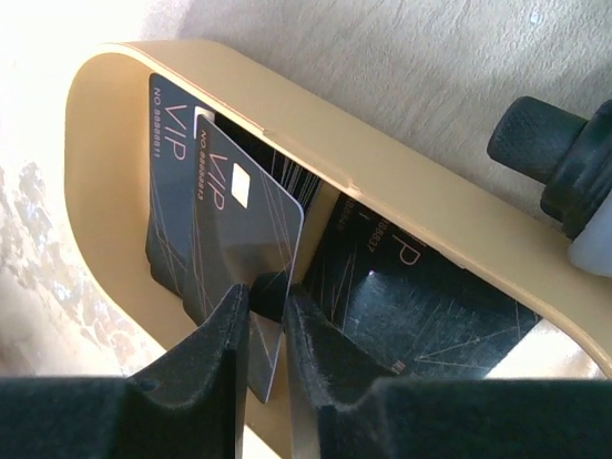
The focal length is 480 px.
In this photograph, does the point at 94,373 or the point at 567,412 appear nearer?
the point at 567,412

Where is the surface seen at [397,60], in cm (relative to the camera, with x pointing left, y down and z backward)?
(-2.5, -4.6, -13.5)

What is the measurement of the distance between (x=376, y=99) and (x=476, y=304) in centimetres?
6.5

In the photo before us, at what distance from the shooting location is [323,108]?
0.137 m

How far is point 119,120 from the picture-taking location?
0.569 feet

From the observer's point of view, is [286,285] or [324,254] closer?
[286,285]

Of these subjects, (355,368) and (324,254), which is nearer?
(355,368)

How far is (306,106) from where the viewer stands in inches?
5.25

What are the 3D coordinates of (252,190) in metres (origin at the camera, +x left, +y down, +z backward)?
(0.015, -0.011, -0.133)

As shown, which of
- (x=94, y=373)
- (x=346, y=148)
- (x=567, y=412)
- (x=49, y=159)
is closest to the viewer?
(x=567, y=412)

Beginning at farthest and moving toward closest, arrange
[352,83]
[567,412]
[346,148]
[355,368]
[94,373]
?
1. [94,373]
2. [352,83]
3. [346,148]
4. [355,368]
5. [567,412]

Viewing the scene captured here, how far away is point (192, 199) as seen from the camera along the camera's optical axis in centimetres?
16.0

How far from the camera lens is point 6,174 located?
0.976 feet

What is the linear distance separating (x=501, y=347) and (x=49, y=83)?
0.234 m

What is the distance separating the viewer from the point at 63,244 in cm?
28.5

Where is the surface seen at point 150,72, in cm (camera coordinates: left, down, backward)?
(5.3, -5.3, -16.2)

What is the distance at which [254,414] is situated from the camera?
0.162 meters

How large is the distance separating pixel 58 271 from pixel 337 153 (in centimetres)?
25.6

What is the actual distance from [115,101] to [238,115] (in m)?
0.074

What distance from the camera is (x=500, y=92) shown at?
12.4 centimetres

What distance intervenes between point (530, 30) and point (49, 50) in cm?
21.1

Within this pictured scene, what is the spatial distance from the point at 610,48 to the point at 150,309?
163 millimetres

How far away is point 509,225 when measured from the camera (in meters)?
0.112
